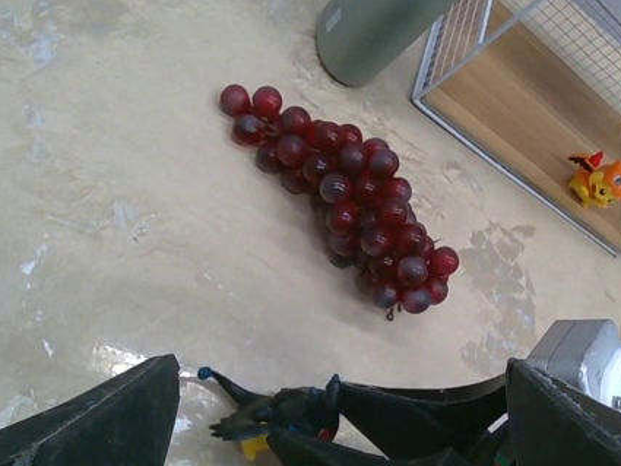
Operator: What's the range from the camera to pixel (x=399, y=196), in centimeters? No need to be exact. Digits only.
Robot: 37
Operator: Compute the norm of the vector from pixel (x=399, y=196) to pixel (x=509, y=393). In centimeters, please. No need to be exact. Digits only.
Robot: 24
Operator: Taking depth into account, what's the distance between pixel (x=459, y=111) and pixel (x=423, y=244), in centimeters? No need to be exact. Digits only.
Robot: 20
Operator: Say how far pixel (x=183, y=209) is from pixel (x=316, y=424). In centimeters, please. No need to be exact. Digits only.
Robot: 16
Operator: Given pixel (x=459, y=111) and pixel (x=390, y=221), return the one farther from the camera.
Robot: pixel (x=459, y=111)
Operator: From the camera, how far is pixel (x=509, y=393), in centimeters? No need to be exact. Digits only.
Robot: 14
Operator: i need the depth for pixel (x=316, y=424)
In centimeters, please. No need to be exact. Digits only.
Robot: 30
Operator: How far does pixel (x=183, y=209) lie from the point of view of this shot, in centimeters? No need to be exact. Digits only.
Robot: 37
